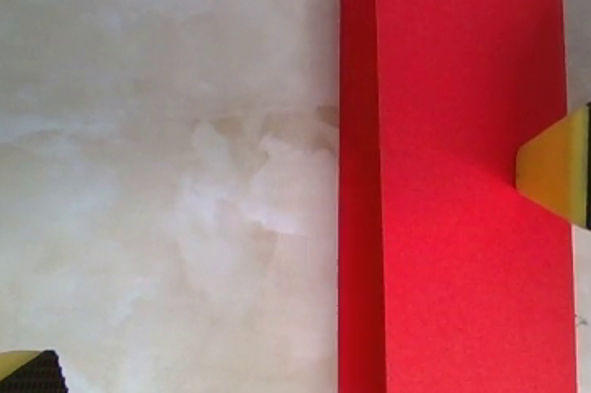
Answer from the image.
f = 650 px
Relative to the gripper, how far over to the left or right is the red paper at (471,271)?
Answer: Right: 3.1 cm
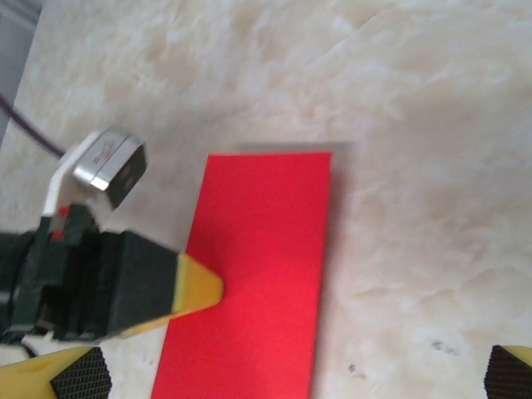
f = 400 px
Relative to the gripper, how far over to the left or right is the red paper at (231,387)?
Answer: Left: 3.9 cm
